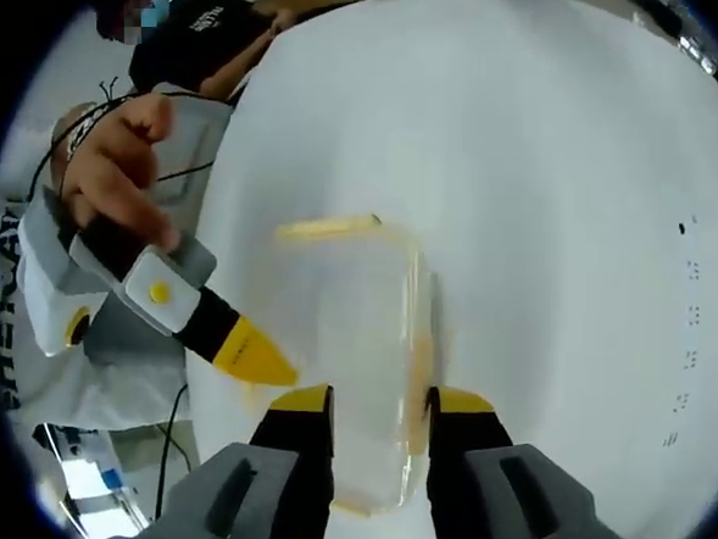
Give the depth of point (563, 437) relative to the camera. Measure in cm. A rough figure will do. It's roughly 12 cm from the lens.
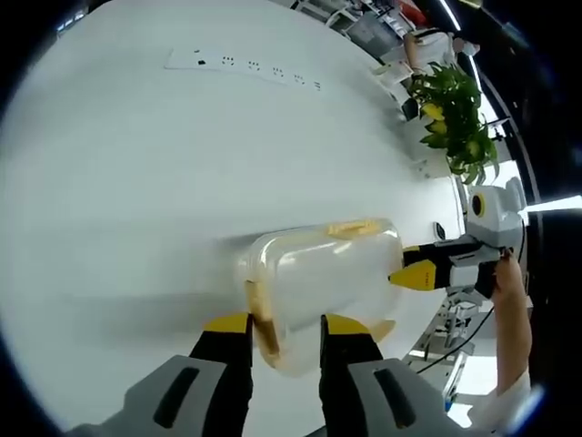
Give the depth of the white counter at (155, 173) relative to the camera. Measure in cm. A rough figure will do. It's roughly 15 cm from the lens.
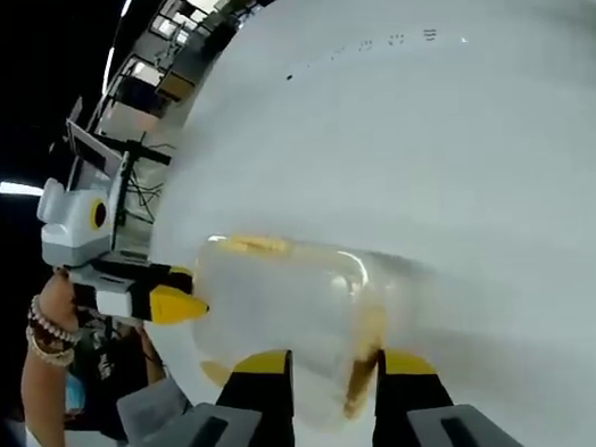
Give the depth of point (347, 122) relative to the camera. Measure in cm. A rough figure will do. It's roughly 23 cm from the lens.
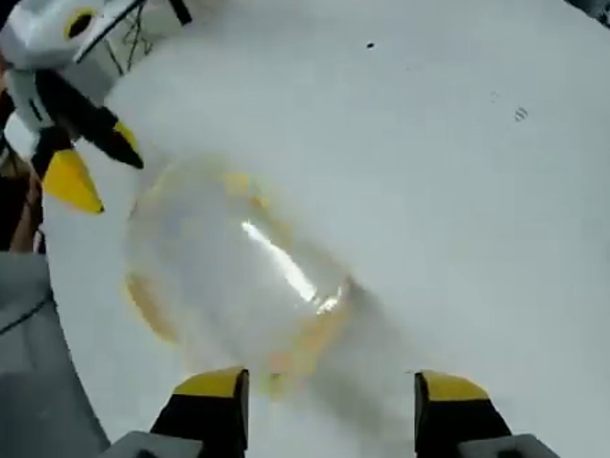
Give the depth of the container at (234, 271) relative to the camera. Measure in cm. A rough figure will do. It's roughly 26 cm from the lens.
